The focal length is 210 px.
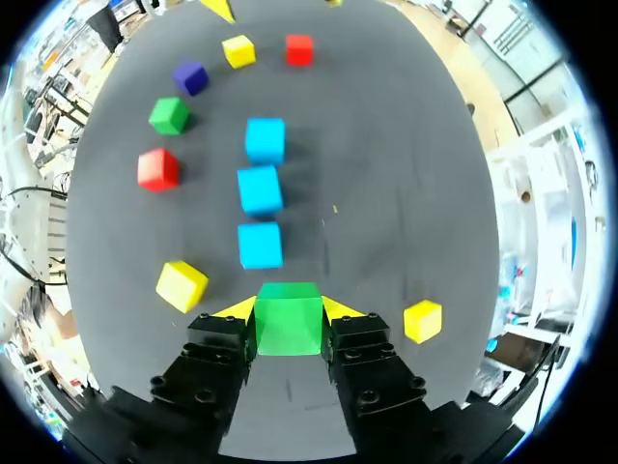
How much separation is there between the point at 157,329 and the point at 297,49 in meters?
0.351

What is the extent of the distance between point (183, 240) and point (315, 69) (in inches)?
9.77

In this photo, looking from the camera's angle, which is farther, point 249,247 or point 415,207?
point 415,207

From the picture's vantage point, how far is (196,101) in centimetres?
18.6

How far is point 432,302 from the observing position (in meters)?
0.185

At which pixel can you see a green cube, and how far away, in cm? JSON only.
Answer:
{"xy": [288, 317], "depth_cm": 8.3}

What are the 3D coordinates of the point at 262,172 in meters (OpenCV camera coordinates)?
(-0.026, -0.041, 0.154)

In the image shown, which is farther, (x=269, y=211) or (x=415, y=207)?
(x=415, y=207)

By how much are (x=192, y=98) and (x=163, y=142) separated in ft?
0.212

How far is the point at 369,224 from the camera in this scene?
0.187 metres

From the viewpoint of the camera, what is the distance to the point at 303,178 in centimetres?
18.6

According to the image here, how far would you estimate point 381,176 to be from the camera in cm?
19.2

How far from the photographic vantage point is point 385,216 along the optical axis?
189mm

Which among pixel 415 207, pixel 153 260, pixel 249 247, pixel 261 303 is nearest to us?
pixel 261 303

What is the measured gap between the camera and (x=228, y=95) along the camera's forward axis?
18.9cm

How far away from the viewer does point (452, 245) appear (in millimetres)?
193

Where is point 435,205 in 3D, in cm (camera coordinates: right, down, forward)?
(16.0, -2.2, 19.5)

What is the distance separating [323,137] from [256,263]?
136mm
